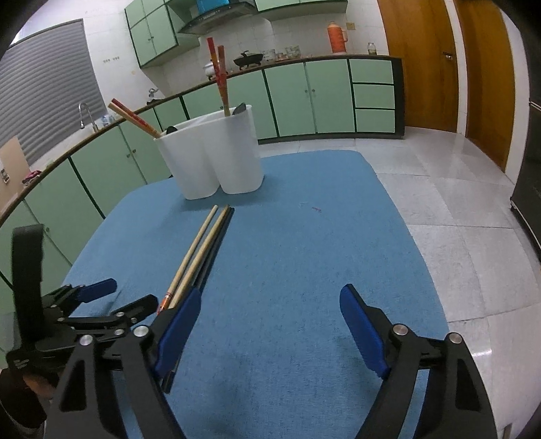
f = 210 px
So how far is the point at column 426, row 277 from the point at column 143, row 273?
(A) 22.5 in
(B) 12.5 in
(B) 12.5 in
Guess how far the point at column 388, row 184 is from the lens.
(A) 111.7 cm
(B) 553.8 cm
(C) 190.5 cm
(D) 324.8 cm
(A) 111.7 cm
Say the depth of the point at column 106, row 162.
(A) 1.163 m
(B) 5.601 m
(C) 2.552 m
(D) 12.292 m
(A) 1.163 m
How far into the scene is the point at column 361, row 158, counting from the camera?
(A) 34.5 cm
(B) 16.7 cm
(A) 34.5 cm
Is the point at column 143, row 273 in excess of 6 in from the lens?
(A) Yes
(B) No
(A) Yes
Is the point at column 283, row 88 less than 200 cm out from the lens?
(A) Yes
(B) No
(A) Yes
